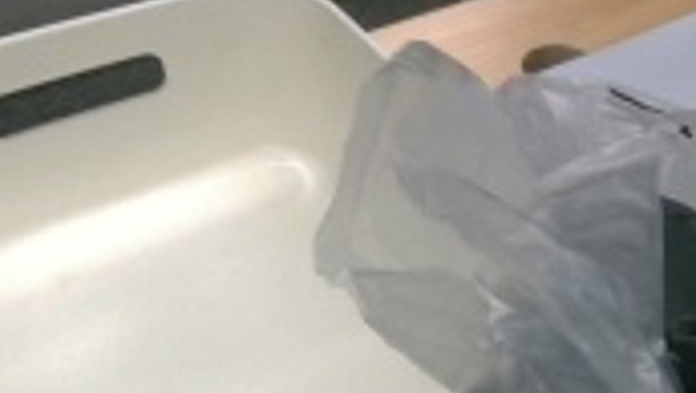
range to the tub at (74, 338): 36.8 cm
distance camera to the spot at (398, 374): 35.2 cm
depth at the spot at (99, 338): 36.8 cm
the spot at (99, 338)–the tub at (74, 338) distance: 0.9 cm
